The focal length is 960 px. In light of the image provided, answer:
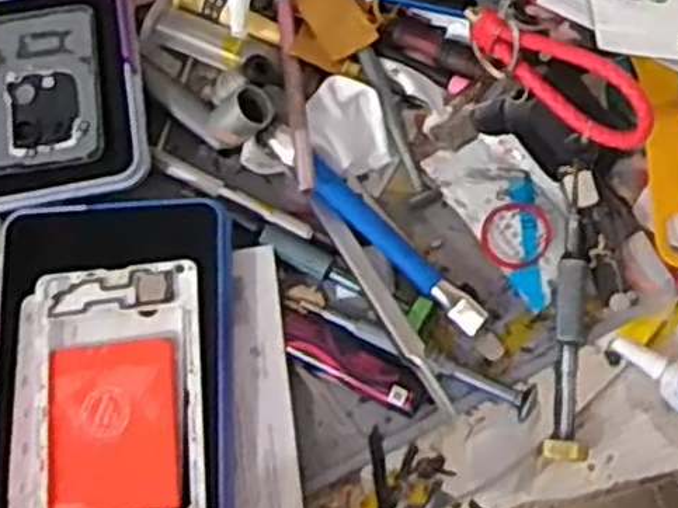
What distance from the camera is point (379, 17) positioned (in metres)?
0.440

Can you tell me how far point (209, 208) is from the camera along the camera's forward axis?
0.410m

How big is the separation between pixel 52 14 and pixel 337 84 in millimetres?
135

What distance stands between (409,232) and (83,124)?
0.503 ft

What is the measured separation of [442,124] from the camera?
43.6cm

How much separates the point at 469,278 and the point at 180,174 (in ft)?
0.459

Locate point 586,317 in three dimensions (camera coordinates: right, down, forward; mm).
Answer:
(108, 27, 415)

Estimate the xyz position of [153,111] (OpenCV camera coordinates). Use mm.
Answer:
(-86, -67, 444)

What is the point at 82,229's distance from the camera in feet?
1.365

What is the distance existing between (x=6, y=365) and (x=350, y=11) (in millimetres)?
215

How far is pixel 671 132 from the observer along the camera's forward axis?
0.413 m

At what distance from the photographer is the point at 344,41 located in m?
0.433

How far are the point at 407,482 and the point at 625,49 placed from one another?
0.201 meters

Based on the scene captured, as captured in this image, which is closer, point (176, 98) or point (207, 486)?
point (207, 486)

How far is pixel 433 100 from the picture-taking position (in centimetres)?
42.8

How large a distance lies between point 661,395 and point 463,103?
0.152 meters

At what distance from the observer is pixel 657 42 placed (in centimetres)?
38.5

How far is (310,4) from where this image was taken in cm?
44.0

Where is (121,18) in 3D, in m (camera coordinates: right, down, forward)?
(-0.098, -0.107, 0.429)
